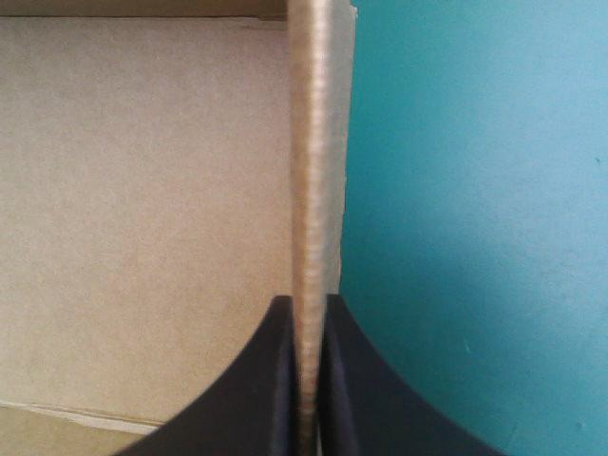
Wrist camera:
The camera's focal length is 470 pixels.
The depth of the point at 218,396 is 0.074 meters.
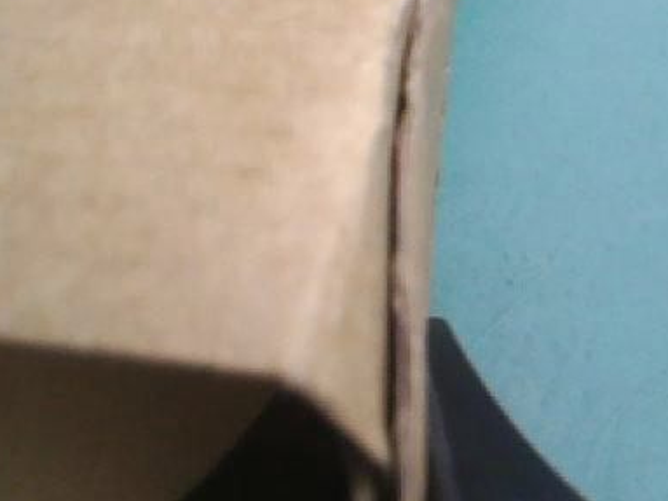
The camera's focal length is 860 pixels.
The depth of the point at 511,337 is 0.261 meters.
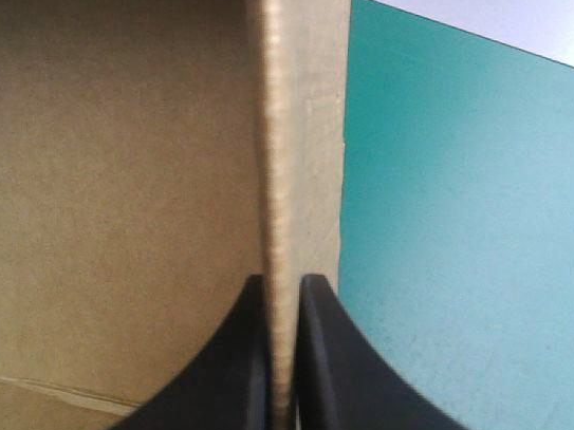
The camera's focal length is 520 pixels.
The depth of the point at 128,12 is 0.176 meters.
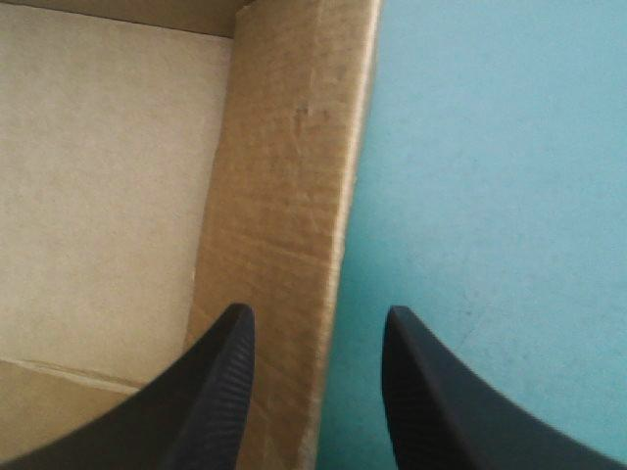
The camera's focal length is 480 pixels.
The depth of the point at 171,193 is 0.237 meters.
